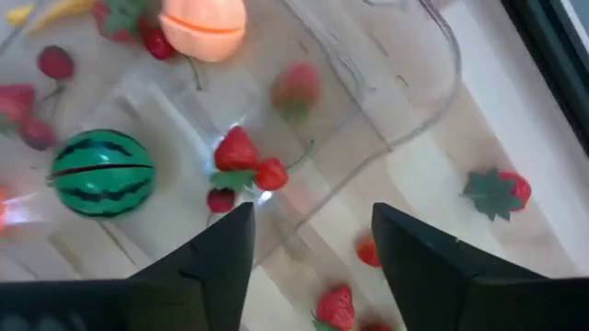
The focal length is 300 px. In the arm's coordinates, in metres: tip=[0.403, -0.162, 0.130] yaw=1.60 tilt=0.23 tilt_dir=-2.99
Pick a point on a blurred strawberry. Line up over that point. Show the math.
Blurred strawberry: pixel (297, 87)
Spot straight below the gripper: (311, 167)
Error right in the picture ≈ -0.011 m
Error up in the picture ≈ 0.061 m
Picture right, in the arm's axes = (cos(yaw), sin(yaw)) = (cos(1.60), sin(1.60)) = (-0.029, 1.000)
Picture up, in the arm's axes = (-sin(yaw), cos(yaw)) = (-1.000, -0.029)
Move = error right × picture right + error up × picture up = -0.011 × (-0.029, 1.000) + 0.061 × (-1.000, -0.029) = (-0.061, -0.013) m
New position = tip + move = (0.403, -0.162) + (-0.061, -0.013) = (0.342, -0.175) m
Length of the move = √((-0.061)² + (-0.013)²) = 0.062 m
Lined up before the move (within 0.02 m)? 0.062 ≥ 0.02, so no
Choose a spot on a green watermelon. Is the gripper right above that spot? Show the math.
Green watermelon: pixel (100, 172)
Spot straight below the gripper: (311, 167)
Error right in the picture ≈ -0.131 m
Error up in the picture ≈ 0.004 m
Picture right, in the arm's axes = (cos(yaw), sin(yaw)) = (cos(1.60), sin(1.60)) = (-0.029, 1.000)
Picture up, in the arm's axes = (-sin(yaw), cos(yaw)) = (-1.000, -0.029)
Move = error right × picture right + error up × picture up = -0.131 × (-0.029, 1.000) + 0.004 × (-1.000, -0.029) = (0.000, -0.131) m
New position = tip + move = (0.403, -0.162) + (0.000, -0.131) = (0.403, -0.293) m
Length of the move = √(0.000² + (-0.131)²) = 0.131 m
Lined up (within 0.02 m)? 0.131 ≥ 0.02, so no
